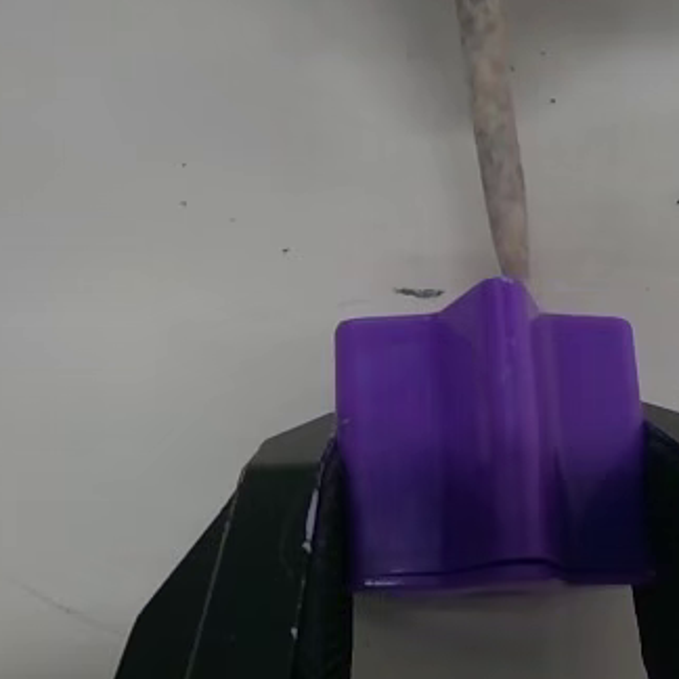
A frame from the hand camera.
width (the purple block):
3.1 cm
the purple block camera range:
7.8 cm
